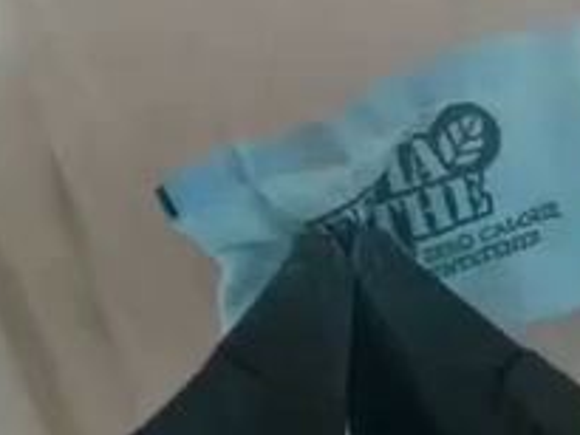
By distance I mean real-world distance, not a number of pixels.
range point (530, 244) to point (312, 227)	2.5 cm
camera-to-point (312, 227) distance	10.5 cm
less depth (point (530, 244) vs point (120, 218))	Point (530, 244)
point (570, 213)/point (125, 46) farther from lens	Point (125, 46)
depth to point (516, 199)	10.7 cm
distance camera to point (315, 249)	9.9 cm
